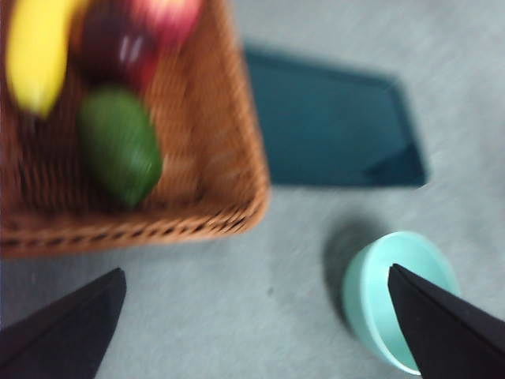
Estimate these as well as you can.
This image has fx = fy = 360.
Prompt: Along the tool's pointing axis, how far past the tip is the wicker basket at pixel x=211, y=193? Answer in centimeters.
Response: ~17.3 cm

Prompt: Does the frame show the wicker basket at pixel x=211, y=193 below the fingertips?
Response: no

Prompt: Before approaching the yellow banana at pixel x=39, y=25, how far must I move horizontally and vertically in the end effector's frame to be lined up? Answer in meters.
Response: 0.155 m left, 0.091 m up

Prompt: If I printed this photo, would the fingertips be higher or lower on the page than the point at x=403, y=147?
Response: lower

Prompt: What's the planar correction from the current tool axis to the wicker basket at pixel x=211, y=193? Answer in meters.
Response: 0.041 m left, 0.036 m down

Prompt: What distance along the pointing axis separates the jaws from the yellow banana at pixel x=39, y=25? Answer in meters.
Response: ~0.171 m

